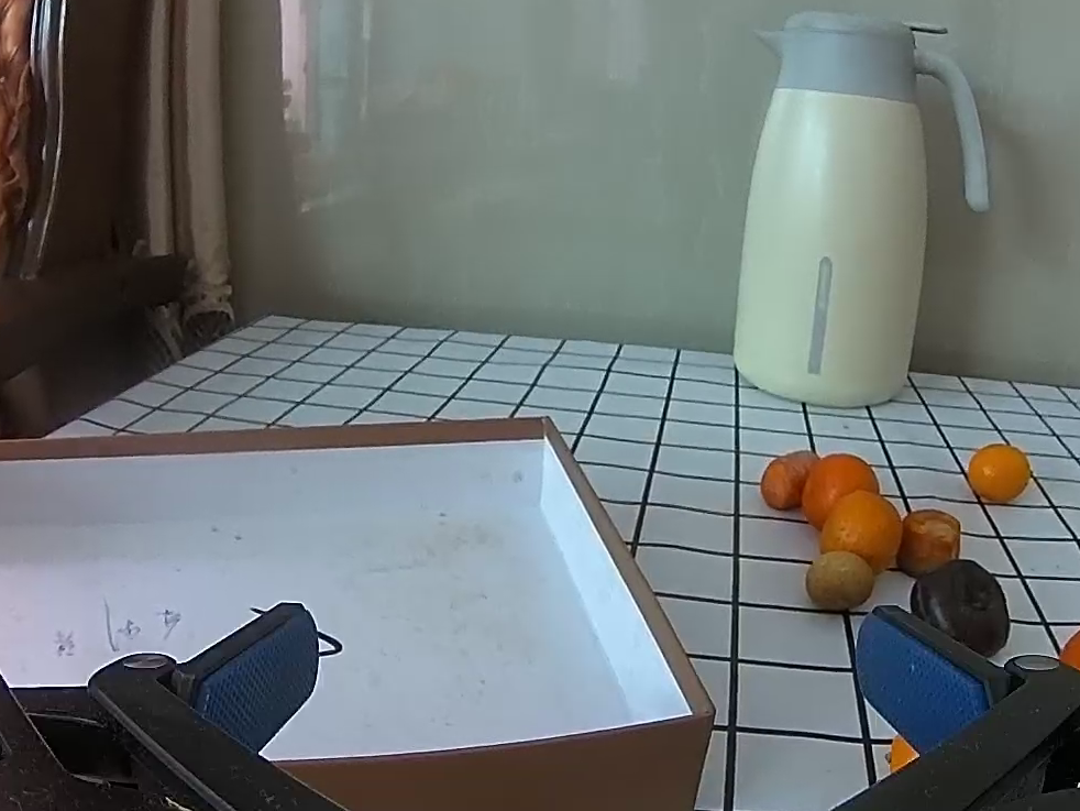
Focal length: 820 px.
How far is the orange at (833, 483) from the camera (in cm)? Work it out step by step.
True span ≈ 3.7 cm
Opposite edges: (800, 505), (865, 464)
Span in pixels = √((865 − 800)² + (505 − 464)²) = 77 px
Depth = focal length × true span / span in pixels = 820 × 3.7 / 77 = 39.4 cm
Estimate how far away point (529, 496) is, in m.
0.383
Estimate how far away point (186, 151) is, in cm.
67.1
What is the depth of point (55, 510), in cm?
33.5
